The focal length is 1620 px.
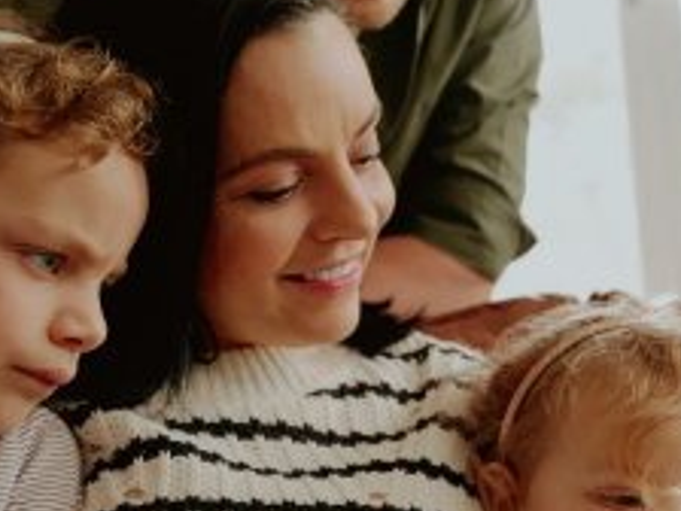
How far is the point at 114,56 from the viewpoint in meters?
1.20

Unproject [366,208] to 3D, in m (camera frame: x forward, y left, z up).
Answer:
(1.15, -0.02, 0.03)

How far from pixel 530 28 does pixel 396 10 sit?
0.32 m

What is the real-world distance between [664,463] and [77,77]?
468mm

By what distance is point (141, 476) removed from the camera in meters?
1.08

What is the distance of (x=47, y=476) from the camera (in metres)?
1.10

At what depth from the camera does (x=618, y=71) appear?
3.93m

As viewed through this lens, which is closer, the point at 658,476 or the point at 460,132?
the point at 658,476

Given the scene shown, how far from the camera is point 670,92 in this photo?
3947mm

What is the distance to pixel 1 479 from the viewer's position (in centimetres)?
108

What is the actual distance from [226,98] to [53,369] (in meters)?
0.24

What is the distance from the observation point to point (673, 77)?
3.95 meters

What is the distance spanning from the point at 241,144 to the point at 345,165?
0.07 meters

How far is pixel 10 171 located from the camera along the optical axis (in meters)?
1.05

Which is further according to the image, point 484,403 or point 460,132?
point 460,132

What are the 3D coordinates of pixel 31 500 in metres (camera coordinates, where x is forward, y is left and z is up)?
(1.08, 0.20, -0.16)

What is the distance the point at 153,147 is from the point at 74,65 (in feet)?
0.25

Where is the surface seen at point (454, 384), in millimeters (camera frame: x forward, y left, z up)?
(1235, -88, -99)

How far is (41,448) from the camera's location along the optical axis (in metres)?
1.11

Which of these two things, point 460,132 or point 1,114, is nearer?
point 1,114

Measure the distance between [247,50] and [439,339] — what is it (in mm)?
382
